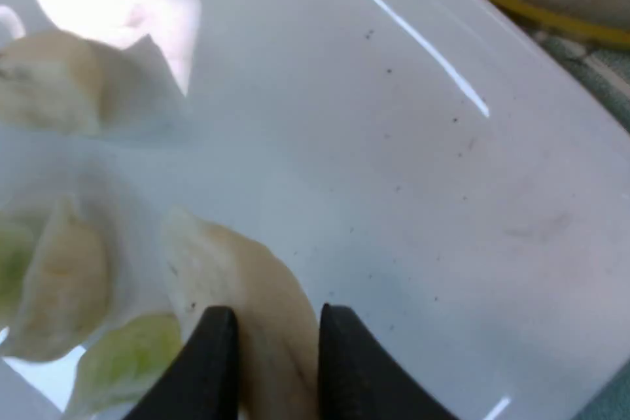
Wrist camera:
For the whitish dumpling seen at 63,307, the width is 2.9 cm.
The estimate for the length of the whitish dumpling seen at 63,307 is 5.2 cm.
The straight-line distance between the plate seen at 348,114 and the whitish dumpling seen at 63,307 is 11.1 cm.
